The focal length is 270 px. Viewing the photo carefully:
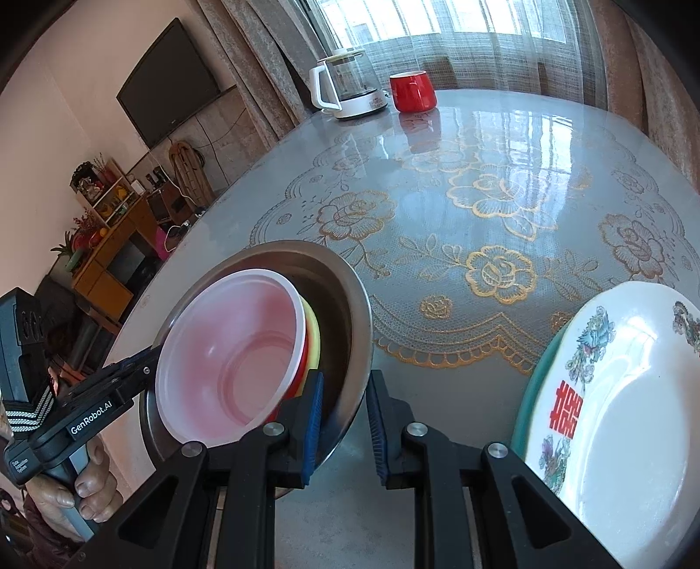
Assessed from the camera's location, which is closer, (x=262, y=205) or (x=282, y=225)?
(x=282, y=225)

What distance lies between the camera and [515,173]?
0.23 metres

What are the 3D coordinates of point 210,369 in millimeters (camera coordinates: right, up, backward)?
(-98, -46, -176)

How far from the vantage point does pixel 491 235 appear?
0.645ft

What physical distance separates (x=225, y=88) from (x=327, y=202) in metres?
1.33

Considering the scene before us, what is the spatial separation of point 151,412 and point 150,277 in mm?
2744

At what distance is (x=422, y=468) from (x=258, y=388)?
136 millimetres

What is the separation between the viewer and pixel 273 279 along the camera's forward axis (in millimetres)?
154

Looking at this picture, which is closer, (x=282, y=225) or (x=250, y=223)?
(x=282, y=225)

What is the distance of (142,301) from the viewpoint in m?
0.35

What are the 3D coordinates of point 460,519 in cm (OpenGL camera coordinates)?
(2.6, -4.8, -4.2)

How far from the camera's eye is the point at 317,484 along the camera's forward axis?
13.2 cm

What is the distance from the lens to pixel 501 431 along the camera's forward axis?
4.59 inches

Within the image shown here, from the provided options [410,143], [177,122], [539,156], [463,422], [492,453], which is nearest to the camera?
[492,453]

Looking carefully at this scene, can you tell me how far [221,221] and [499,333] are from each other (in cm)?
41.5

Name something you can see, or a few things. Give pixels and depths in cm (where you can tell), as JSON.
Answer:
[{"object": "translucent pink bowl", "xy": [232, 359], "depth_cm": 18.6}, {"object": "white patterned plate", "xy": [621, 416]}, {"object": "red mug", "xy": [414, 92], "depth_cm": 38.6}, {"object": "steel basin", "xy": [350, 306], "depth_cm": 13.2}, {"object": "glass kettle", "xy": [346, 87]}, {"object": "teal plate", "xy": [525, 412]}]

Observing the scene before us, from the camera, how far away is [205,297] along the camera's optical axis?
0.567ft

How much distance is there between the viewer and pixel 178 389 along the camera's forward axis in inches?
5.95
